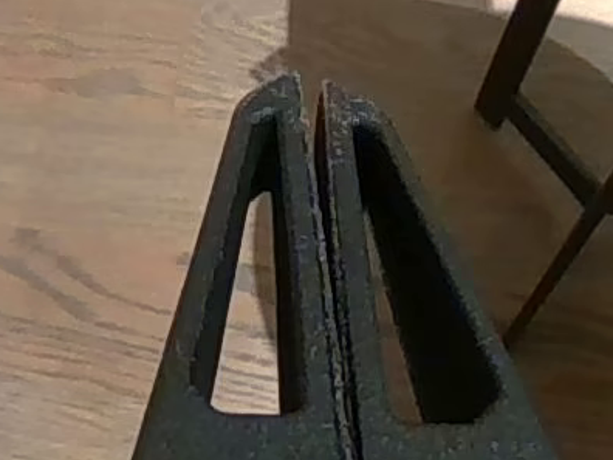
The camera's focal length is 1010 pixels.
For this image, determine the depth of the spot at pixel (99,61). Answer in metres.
roughly 0.798m
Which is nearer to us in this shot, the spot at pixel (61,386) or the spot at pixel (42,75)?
the spot at pixel (61,386)
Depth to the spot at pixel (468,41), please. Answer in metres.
roughly 0.855m
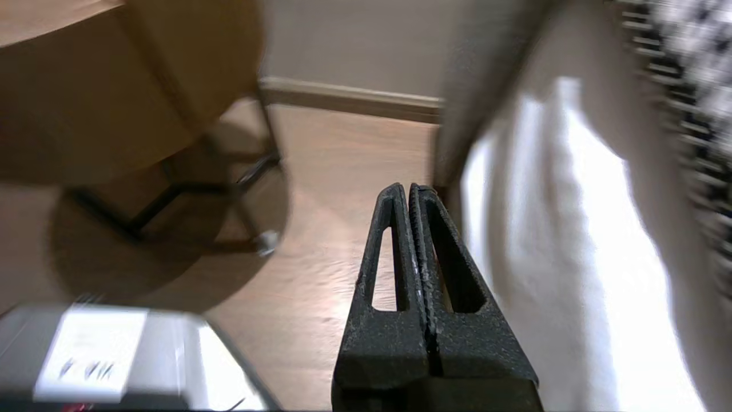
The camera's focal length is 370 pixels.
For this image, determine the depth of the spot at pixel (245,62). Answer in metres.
roughly 0.387m
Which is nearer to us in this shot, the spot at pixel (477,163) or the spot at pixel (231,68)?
the spot at pixel (231,68)
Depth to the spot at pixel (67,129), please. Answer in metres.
roughly 0.287m
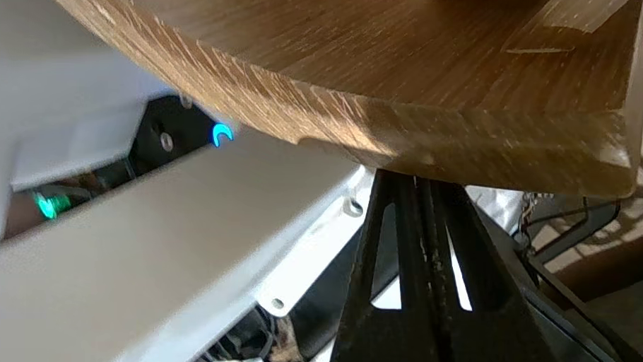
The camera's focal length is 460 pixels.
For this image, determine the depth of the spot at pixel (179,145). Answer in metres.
roughly 0.304m
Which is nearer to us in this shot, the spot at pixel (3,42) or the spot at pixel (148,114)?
the spot at pixel (3,42)
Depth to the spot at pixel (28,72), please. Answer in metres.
roughly 0.176m
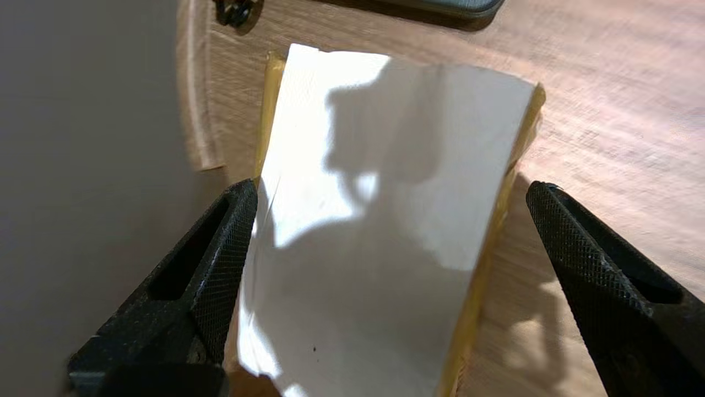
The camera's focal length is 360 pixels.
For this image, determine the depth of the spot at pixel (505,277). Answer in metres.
roughly 0.172m
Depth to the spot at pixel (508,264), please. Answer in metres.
roughly 0.170m
